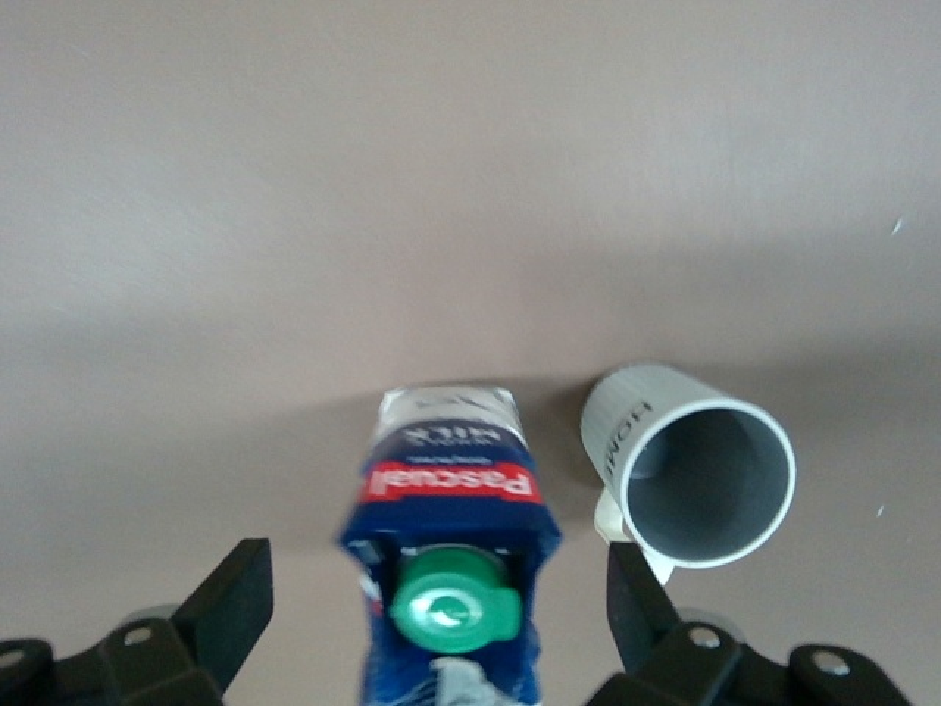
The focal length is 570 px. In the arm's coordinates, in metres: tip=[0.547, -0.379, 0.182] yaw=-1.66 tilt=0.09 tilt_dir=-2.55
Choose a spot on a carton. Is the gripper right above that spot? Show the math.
Carton: pixel (449, 567)
Spot straight below the gripper: (439, 574)
Gap right in the picture: about 0.002 m
Gap up in the picture: about 0.006 m
Picture right, in the arm's axes = (cos(yaw), sin(yaw)) = (cos(-1.66), sin(-1.66)) = (-0.089, -0.996)
Picture up, in the arm's axes = (-sin(yaw), cos(yaw)) = (0.996, -0.089)
Move = gap right * picture right + gap up * picture up = 0.002 * (-0.089, -0.996) + 0.006 * (0.996, -0.089) = (0.006, -0.003) m
New position = tip + move = (0.547, -0.379) + (0.006, -0.003) = (0.553, -0.382) m
Distance to move = sqrt(0.006^2 + (-0.003)^2) = 0.007 m
Lined up (within 0.02 m)? 0.007 < 0.02, so yes
